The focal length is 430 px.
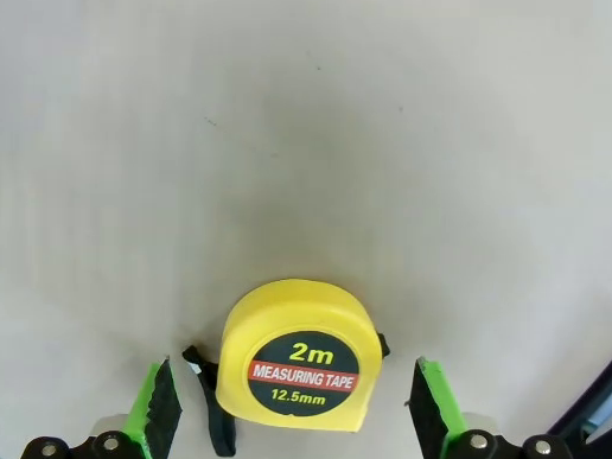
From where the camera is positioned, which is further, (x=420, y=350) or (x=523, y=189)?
(x=420, y=350)

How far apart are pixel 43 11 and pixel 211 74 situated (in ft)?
0.214

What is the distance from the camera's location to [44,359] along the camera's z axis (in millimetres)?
159

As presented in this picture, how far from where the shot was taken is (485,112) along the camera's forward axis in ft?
0.456

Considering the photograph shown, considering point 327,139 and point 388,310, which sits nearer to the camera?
point 327,139

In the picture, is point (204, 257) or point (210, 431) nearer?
point (204, 257)

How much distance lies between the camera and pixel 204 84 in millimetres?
128

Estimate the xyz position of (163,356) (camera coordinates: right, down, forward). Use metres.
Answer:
(-0.057, 0.051, 0.162)

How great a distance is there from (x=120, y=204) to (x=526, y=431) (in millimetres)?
233

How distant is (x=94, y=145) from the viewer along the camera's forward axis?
0.131 meters

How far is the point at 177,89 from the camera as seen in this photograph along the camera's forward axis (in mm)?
128

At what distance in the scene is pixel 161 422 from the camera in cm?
11.3

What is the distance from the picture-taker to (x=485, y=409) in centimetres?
19.0

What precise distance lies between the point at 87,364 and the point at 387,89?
160mm

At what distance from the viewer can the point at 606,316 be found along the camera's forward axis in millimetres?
179

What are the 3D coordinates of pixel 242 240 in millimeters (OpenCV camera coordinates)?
(-22, 4, 147)

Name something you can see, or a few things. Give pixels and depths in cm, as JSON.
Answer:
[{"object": "small round yellow tape measure", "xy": [292, 356], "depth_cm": 14.0}]

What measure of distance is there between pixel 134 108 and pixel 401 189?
0.307ft
